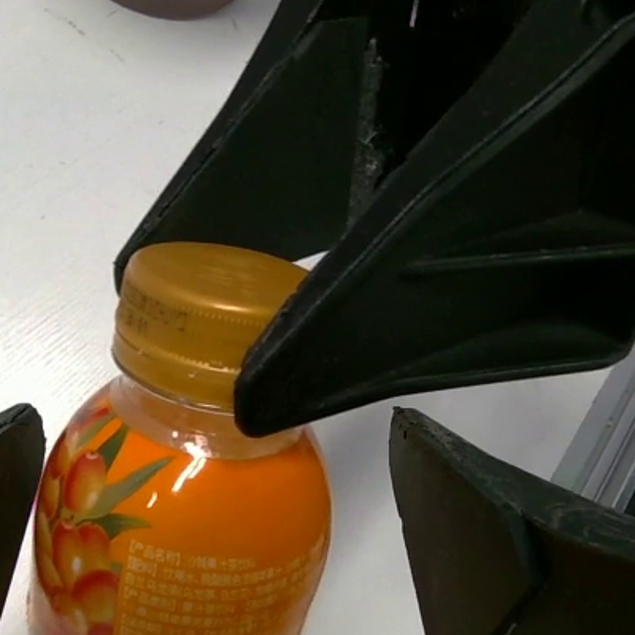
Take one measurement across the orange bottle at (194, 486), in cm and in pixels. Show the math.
Actual size: about 5.5 cm
Endpoints: (42, 481), (328, 491)
Size in pixels = sqrt((328 - 42)^2 + (491 - 481)^2) = 286 px
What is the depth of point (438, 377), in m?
0.112
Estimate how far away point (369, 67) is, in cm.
13.6
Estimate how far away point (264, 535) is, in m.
0.106
